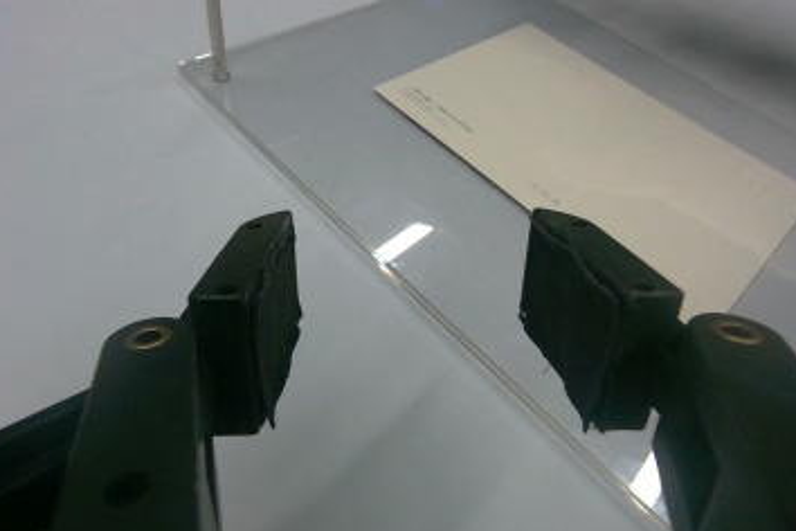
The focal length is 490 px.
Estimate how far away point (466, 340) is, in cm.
16.5
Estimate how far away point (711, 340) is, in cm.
7.0
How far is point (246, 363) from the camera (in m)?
0.076
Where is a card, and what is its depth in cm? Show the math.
Position in the image: (603, 158)
Edges: (459, 52), (761, 265)
Size in the image = √((761 - 459)² + (265 - 52)²) = 370 px
Real size ≈ 18.3 cm
Depth = focal length × real size / size in the image = 490 × 18.3 / 370 = 24.2 cm
